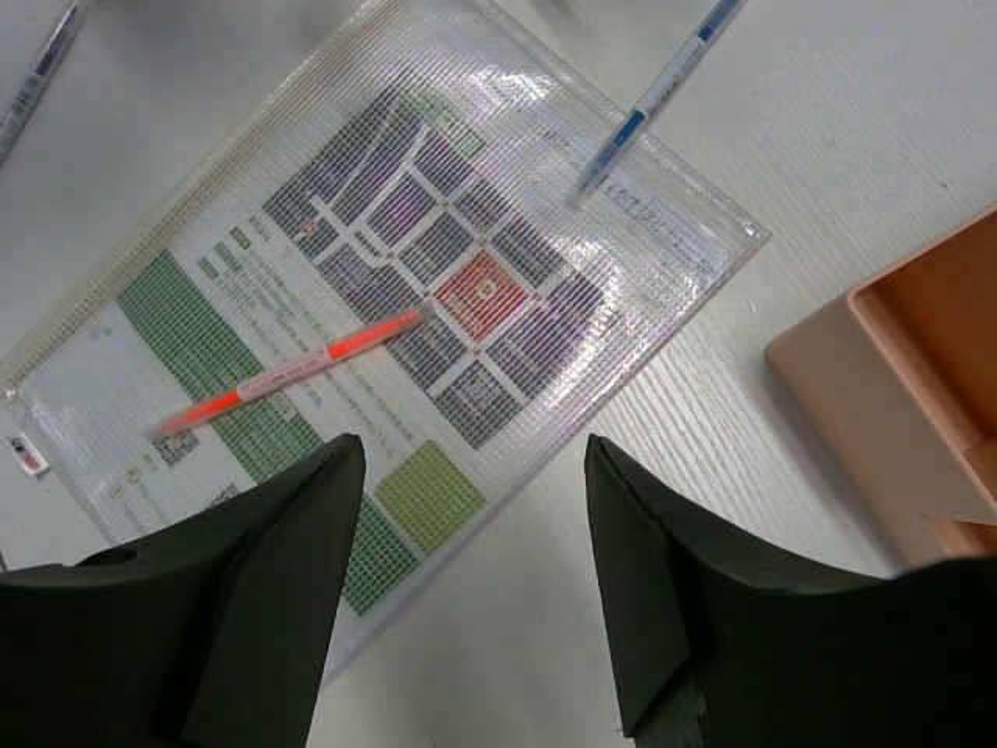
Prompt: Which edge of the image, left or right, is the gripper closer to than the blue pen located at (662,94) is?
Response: left

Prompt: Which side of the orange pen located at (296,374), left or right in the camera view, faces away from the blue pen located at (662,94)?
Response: left

